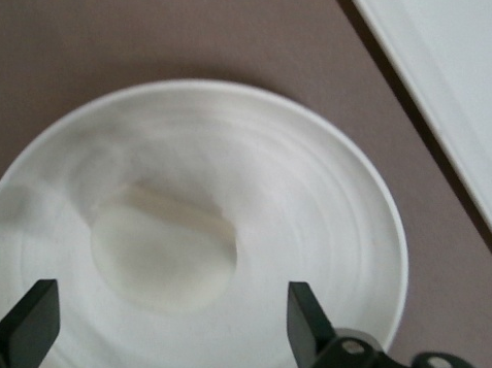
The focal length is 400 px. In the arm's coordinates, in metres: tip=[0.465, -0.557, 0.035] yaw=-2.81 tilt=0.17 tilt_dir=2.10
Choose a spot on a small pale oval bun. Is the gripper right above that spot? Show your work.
Small pale oval bun: at (164, 248)
Spot straight below the gripper: (174, 263)
Offset right in the picture ≈ -0.005 m
Offset up in the picture ≈ 0.008 m
Picture right, in the arm's axes = (cos(yaw), sin(yaw)) = (cos(-2.81), sin(-2.81)) = (-0.946, -0.326)
Picture up, in the arm's axes = (-sin(yaw), cos(yaw)) = (0.326, -0.946)
Move = offset right × picture right + offset up × picture up = -0.005 × (-0.946, -0.326) + 0.008 × (0.326, -0.946) = (0.007, -0.006) m
Goal = tip + move = (0.465, -0.557) + (0.007, -0.006) = (0.472, -0.563) m
Length of the move = √(0.007² + (-0.006)²) = 0.009 m
Lined up (within 0.02 m)? 0.009 < 0.02, so yes
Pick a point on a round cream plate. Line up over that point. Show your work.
Round cream plate: at (349, 212)
Spot straight below the gripper: (174, 263)
Offset right in the picture ≈ 0.084 m
Offset up in the picture ≈ 0.026 m
Picture right, in the arm's axes = (cos(yaw), sin(yaw)) = (cos(-2.81), sin(-2.81)) = (-0.946, -0.326)
Picture up, in the arm's axes = (-sin(yaw), cos(yaw)) = (0.326, -0.946)
Move = offset right × picture right + offset up × picture up = 0.084 × (-0.946, -0.326) + 0.026 × (0.326, -0.946) = (-0.071, -0.052) m
Goal = tip + move = (0.465, -0.557) + (-0.071, -0.052) = (0.394, -0.609) m
Length of the move = √((-0.071)² + (-0.052)²) = 0.088 m
Lined up to begin with (within 0.02 m)? 0.088 ≥ 0.02, so no
